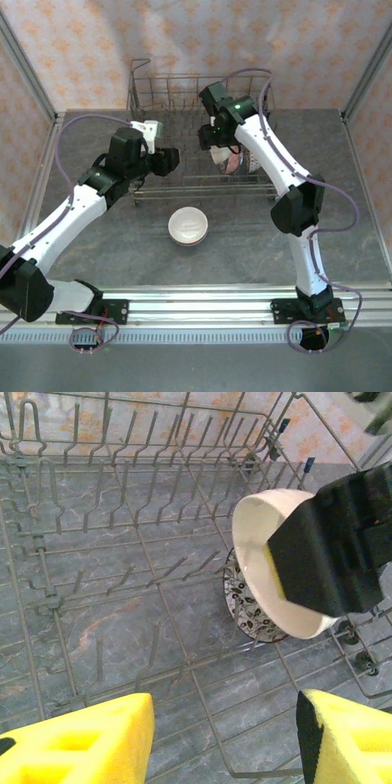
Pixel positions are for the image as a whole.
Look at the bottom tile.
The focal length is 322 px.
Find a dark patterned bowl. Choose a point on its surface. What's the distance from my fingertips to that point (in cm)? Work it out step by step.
Where the fingertips would meet: at (224, 707), depth ≈ 9.4 cm
Dark patterned bowl: at (245, 607), depth ≈ 38.2 cm
Ahead = object depth − fingertip depth = 38.2 − 9.4 = 28.8 cm
Right of the fingertips ≈ 2.8 cm
Down from the fingertips ≈ -1.3 cm
Distance = √(ahead² + right² + down²) = √(28.8² + 2.8² + (-1.3)²) = 29.0 cm
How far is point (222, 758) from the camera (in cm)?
30.0
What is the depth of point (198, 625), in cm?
39.4
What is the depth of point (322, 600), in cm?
16.5
